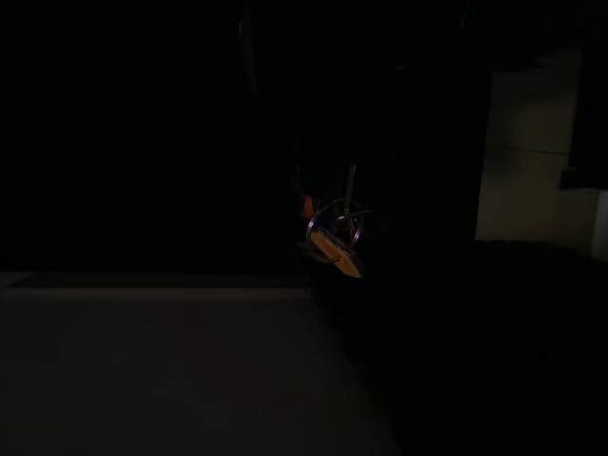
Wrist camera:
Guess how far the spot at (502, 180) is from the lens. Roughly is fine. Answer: 32 in.
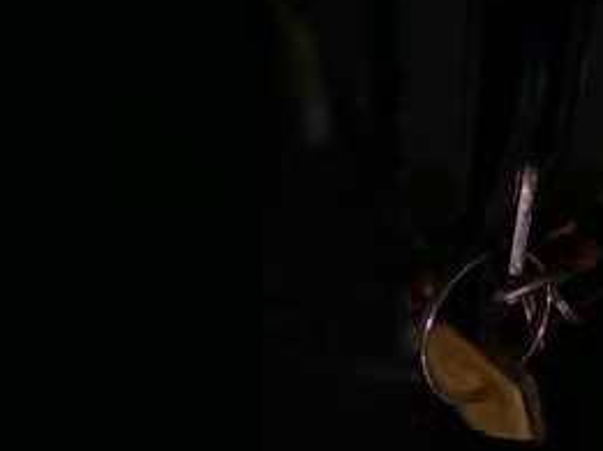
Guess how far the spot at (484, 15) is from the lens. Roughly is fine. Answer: 3 in.
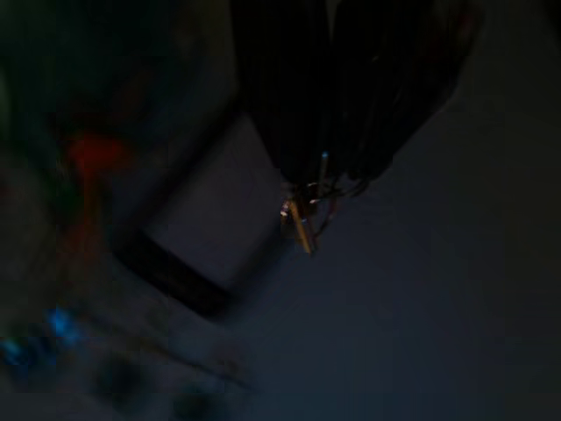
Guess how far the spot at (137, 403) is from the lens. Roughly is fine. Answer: 8 in.
